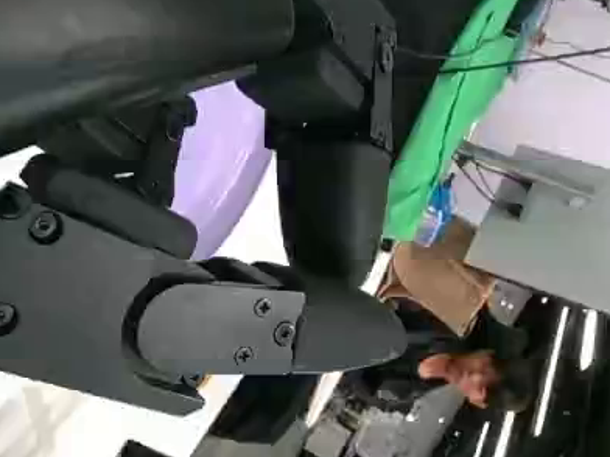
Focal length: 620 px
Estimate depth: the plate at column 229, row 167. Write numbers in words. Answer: Four hundred forty-seven millimetres
